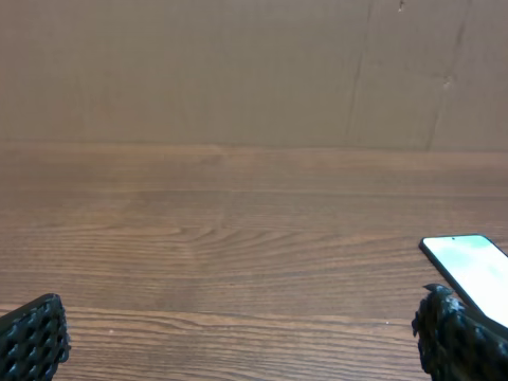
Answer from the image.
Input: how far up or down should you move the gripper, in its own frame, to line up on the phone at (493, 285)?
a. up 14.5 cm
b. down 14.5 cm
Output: b. down 14.5 cm
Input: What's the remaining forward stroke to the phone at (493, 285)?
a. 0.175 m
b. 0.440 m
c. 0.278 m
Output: a. 0.175 m
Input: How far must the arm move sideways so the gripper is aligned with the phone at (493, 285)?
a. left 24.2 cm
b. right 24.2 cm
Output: b. right 24.2 cm
